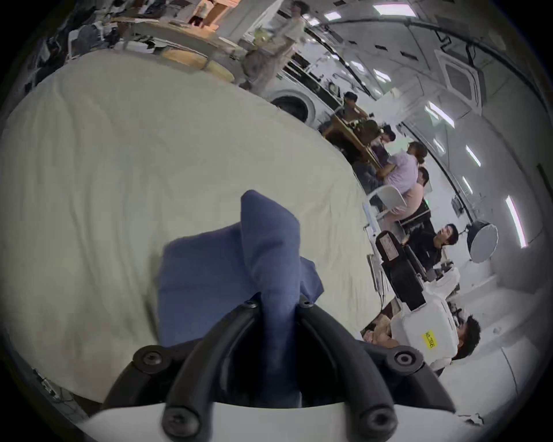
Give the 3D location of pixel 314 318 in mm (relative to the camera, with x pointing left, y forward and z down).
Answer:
(-19, 73, 49)

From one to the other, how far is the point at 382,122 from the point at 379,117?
0.226 m

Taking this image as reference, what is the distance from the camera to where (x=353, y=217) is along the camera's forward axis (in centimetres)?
68.2

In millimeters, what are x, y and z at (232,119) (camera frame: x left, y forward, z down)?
(143, 449, -327)

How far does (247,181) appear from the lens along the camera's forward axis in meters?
0.358

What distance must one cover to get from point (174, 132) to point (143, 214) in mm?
210

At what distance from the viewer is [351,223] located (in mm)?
632

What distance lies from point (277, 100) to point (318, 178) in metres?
0.893

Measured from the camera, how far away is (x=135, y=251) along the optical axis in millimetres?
163

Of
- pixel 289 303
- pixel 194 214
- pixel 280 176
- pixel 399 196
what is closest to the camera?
pixel 289 303

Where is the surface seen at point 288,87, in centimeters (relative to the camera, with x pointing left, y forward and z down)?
(-8.7, 93.4, -97.9)

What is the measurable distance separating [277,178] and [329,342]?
419 millimetres

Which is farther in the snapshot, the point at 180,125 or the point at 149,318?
the point at 180,125

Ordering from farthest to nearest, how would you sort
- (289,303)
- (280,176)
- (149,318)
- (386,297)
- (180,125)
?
(386,297)
(280,176)
(180,125)
(149,318)
(289,303)

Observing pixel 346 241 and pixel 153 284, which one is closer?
pixel 153 284

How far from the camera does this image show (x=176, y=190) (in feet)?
0.787

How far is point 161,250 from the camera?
0.189m

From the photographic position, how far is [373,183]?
1373 millimetres

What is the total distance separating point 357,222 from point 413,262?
20.53 inches

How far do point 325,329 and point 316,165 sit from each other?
0.702m

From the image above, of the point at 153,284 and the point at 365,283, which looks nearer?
the point at 153,284

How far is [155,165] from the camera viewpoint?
0.228 metres

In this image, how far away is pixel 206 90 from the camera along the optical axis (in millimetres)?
453
